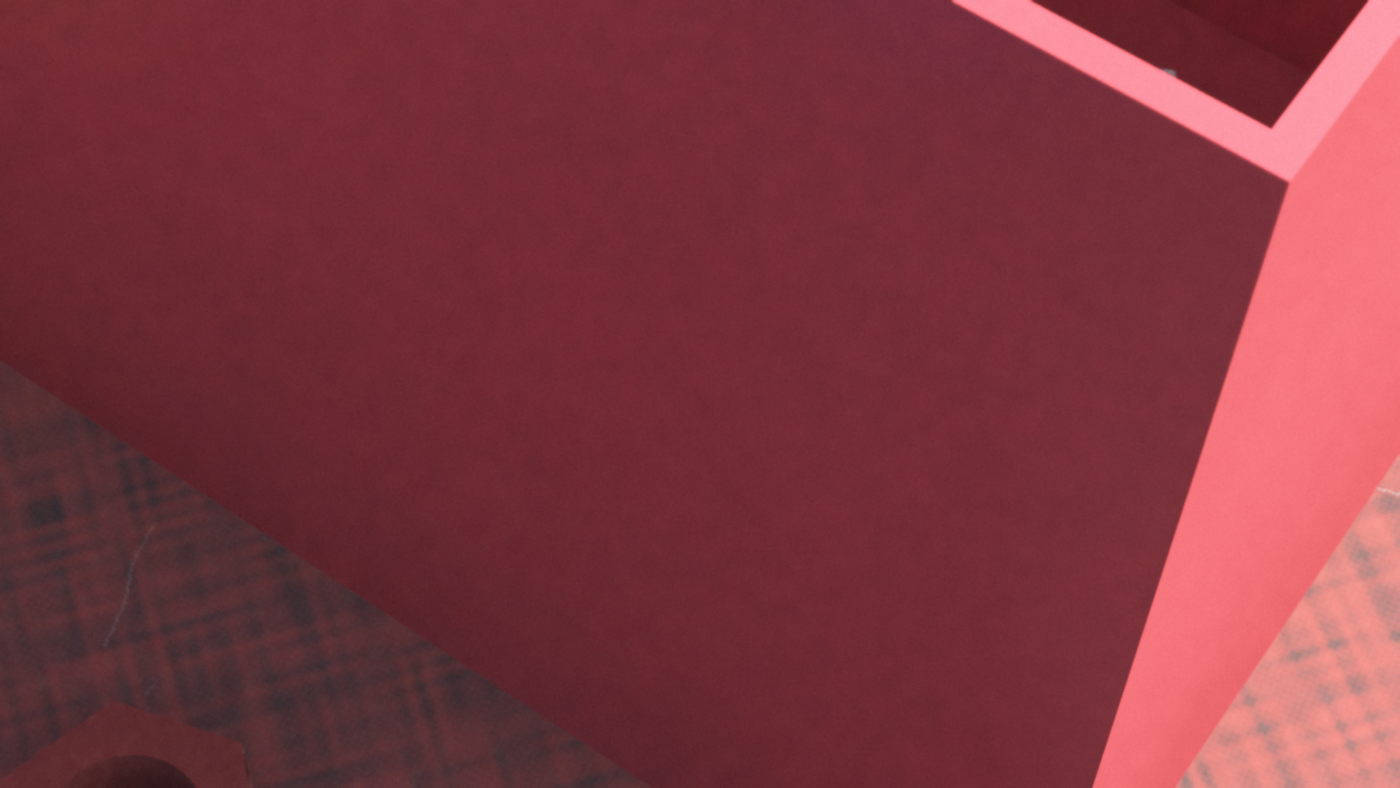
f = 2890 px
Input: Which one is closer up, the spot at pixel x=721, y=304 or the spot at pixel x=39, y=378?
Output: The spot at pixel x=721, y=304
Input: Estimate depth: the spot at pixel x=1109, y=241. Answer in cm. Write numbers in words.
Output: Twenty-nine centimetres
Input: The spot at pixel x=375, y=251 is how far from the camera (cm)? Write numbers in words.
Output: Forty centimetres
Input: Is the spot at pixel x=455, y=605 nearer the camera than the spot at pixel x=860, y=169, or is it the reverse?
Output: The spot at pixel x=860, y=169
Input: Estimate the true distance between the spot at pixel x=1109, y=241 and the spot at pixel x=455, y=605. Answer in cm. Write numbers in words.
Output: Twenty centimetres
Input: depth from camera for the spot at pixel x=1168, y=357
Answer in cm. Write numbers in words.
Output: Thirty centimetres
